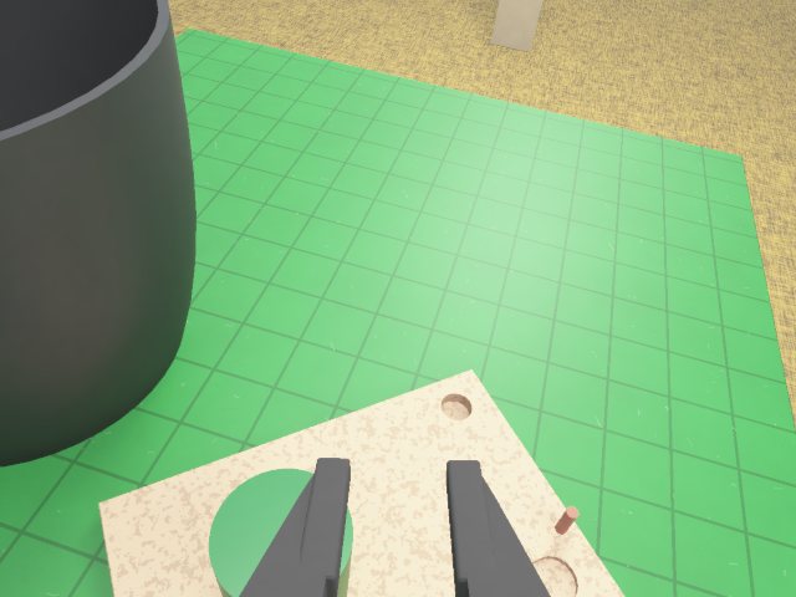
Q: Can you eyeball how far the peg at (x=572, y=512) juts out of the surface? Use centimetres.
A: 1.9 centimeters
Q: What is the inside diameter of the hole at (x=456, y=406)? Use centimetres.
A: 1.8 centimeters
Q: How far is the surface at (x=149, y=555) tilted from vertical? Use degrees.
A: 90 deg
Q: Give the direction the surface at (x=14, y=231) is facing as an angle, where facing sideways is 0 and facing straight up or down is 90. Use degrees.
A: 1 deg
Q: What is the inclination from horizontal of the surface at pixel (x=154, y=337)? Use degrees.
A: 79 deg
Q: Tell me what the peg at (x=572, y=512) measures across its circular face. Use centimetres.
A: 0.6 centimeters
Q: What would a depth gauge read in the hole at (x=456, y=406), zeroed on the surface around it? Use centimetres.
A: 0.8 centimeters
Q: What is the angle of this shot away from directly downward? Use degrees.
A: 43 deg
